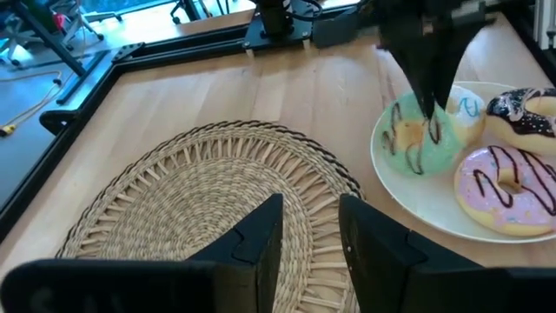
Along the approach direction, how far is the pink donut at (509, 188) past the fingertips?
[A] 139 mm
[B] 285 mm
A
Would you say the chocolate donut at (521, 113) is left or right of the gripper?
[A] right
[B] left
A
Advance the TCP 76 mm along its approach direction: would it remain short of the chocolate donut at (521, 113)?
[A] No
[B] Yes
B
Should the hand be moved left or right to match up with the pink donut at (509, 188)?
[A] left
[B] right
B
In the gripper frame, how far must I translate up or down so I'm aligned with the chocolate donut at (521, 113)?
up by 5 mm
